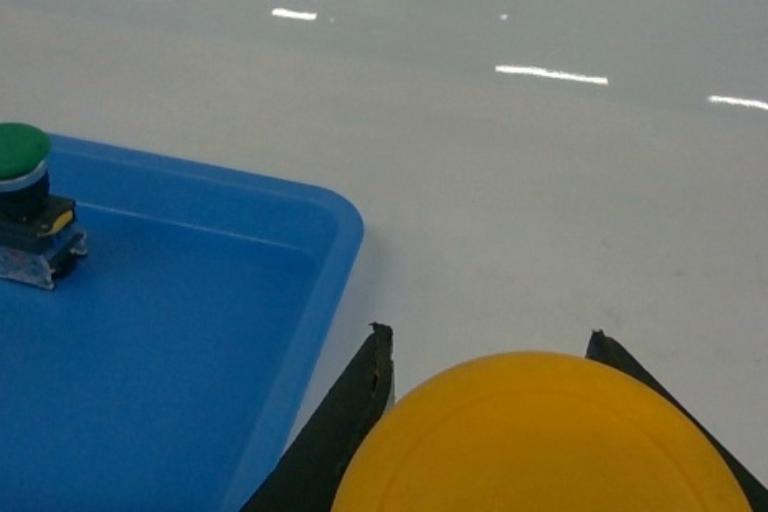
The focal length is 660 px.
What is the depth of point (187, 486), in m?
0.259
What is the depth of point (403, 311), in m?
0.347
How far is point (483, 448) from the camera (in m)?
0.066
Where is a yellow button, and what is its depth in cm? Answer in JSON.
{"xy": [532, 469], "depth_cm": 6.4}
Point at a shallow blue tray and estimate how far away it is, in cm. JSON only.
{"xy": [85, 425], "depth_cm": 27.3}
